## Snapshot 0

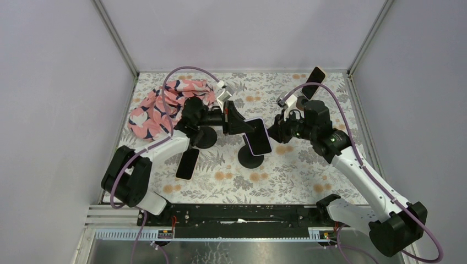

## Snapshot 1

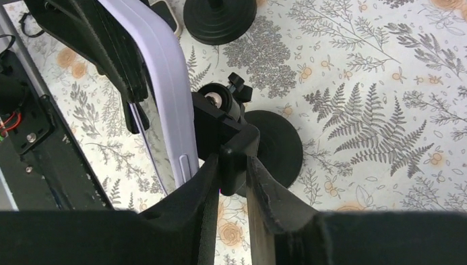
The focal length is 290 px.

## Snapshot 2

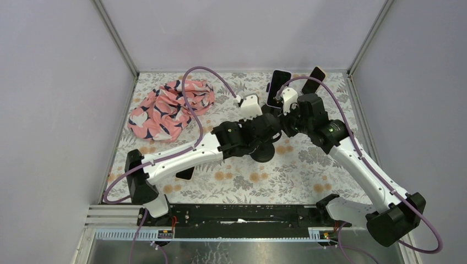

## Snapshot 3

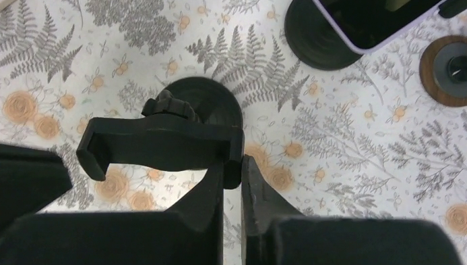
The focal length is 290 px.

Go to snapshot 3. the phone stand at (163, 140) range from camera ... 5.7 inches
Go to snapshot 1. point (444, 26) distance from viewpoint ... 14.1 inches
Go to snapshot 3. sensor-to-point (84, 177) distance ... 14.0 inches
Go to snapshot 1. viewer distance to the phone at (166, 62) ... 3.7 inches
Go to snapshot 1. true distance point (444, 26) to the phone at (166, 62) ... 16.0 inches
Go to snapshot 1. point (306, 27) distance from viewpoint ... 15.8 inches
